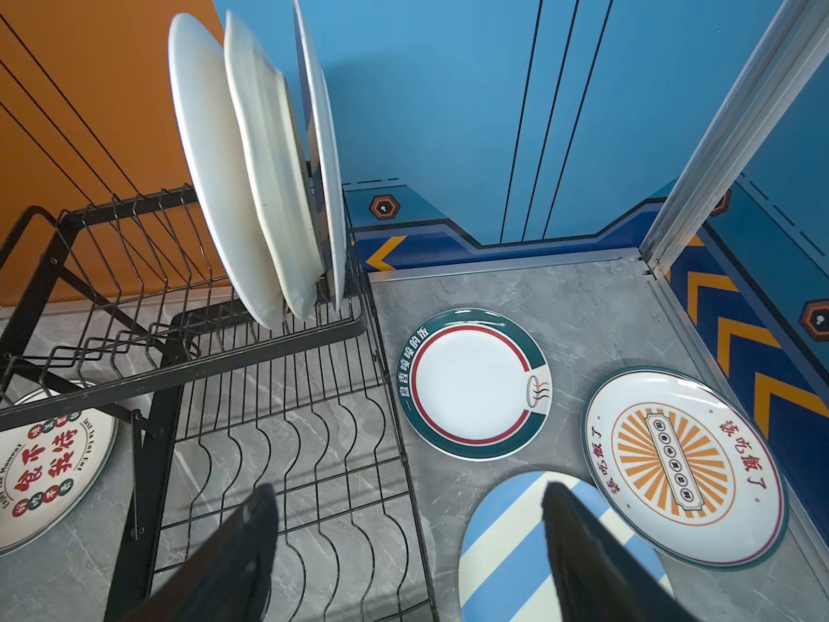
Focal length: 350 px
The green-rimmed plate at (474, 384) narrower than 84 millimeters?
No.
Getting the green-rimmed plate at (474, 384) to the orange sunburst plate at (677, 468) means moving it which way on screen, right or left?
right
